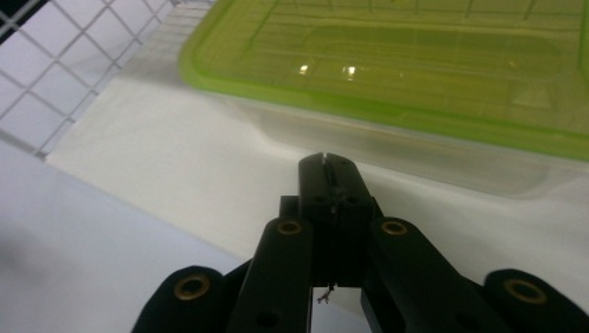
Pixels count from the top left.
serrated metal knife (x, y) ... Serrated metal knife not visible.
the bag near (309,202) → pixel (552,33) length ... Not visible.
pixel of the container ... (389,77)
